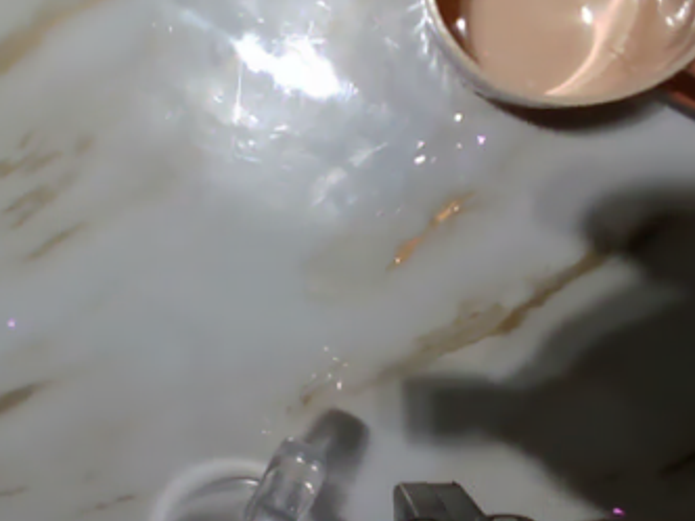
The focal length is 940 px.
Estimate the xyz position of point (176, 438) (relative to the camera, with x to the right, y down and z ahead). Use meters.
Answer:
(-0.072, 0.075, 0.395)

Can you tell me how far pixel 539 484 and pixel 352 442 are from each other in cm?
7.6

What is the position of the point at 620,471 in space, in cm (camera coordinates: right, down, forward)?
(10.8, 8.4, 38.3)

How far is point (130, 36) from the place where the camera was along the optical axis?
375mm

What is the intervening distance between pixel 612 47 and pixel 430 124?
0.230ft

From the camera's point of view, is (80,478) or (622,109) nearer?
(622,109)

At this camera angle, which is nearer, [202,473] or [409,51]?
[409,51]

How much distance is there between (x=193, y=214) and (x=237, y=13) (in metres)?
0.081

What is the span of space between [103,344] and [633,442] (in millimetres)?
218

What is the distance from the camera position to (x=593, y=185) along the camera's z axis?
0.370 m

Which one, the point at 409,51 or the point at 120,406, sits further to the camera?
the point at 120,406

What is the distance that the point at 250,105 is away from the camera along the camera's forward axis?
0.375 metres

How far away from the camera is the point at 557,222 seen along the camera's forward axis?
0.373 meters

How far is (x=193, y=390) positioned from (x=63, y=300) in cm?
6.7

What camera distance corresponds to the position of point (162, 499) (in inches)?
15.71

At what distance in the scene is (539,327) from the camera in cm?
37.8

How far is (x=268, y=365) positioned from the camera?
388mm

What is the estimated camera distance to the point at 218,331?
0.388 metres

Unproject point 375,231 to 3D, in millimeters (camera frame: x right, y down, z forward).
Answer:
(11, -12, 378)

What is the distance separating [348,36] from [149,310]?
0.449ft

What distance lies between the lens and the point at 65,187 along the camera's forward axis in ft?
1.263
